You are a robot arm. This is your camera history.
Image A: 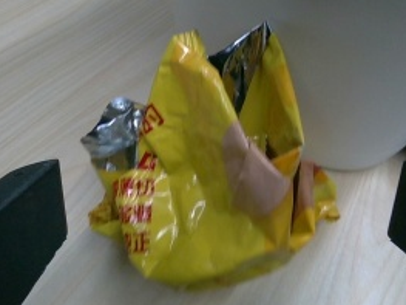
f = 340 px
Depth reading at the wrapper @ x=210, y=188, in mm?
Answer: around 127 millimetres
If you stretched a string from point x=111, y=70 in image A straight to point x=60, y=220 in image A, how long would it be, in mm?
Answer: around 197 millimetres
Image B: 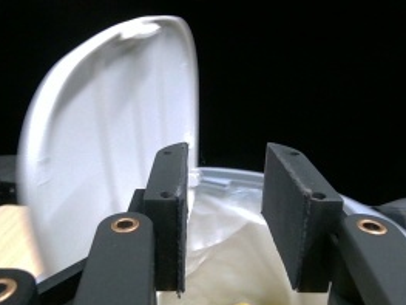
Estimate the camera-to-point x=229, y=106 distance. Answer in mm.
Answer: around 1335 millimetres
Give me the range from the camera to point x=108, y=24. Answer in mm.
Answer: around 1242 millimetres
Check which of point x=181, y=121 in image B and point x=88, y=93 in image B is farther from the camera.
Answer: point x=181, y=121 in image B
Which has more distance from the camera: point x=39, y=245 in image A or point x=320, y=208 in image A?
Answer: point x=320, y=208 in image A
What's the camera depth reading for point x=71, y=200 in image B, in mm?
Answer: around 113 millimetres
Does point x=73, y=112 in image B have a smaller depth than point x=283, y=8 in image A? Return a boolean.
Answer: true
